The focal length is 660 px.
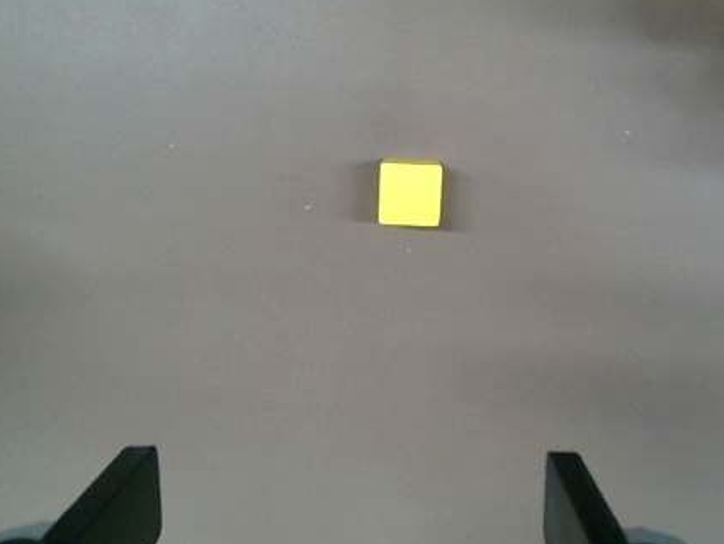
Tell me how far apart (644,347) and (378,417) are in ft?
0.83

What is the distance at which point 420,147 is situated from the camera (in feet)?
1.84

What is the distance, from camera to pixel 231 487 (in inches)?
25.91

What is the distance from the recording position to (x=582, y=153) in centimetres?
55.1

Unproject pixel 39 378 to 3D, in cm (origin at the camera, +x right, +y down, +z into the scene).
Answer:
(-30.4, 10.0, 64.7)

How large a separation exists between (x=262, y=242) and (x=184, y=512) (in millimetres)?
285

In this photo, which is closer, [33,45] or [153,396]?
[33,45]

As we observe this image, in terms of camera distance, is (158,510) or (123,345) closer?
(158,510)

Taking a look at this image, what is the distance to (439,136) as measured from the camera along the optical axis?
0.56m

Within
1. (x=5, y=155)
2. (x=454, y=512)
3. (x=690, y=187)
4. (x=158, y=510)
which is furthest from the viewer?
(x=454, y=512)

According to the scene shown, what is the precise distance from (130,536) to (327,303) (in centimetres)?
46.0

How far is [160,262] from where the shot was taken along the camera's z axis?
608 millimetres

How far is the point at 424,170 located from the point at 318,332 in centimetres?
18.4

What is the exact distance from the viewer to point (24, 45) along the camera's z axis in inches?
22.44

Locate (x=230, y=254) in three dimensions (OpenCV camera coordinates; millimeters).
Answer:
(-118, -17, 600)

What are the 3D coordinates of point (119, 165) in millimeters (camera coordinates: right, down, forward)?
(-213, -95, 589)

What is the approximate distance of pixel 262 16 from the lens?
21.52 inches

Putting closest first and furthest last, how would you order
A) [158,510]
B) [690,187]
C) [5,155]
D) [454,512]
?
[158,510]
[690,187]
[5,155]
[454,512]

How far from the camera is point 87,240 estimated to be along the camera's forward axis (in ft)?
2.00

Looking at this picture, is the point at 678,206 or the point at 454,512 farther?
the point at 454,512

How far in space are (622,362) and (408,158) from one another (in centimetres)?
27.0

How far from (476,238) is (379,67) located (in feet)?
0.56

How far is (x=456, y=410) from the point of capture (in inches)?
24.37
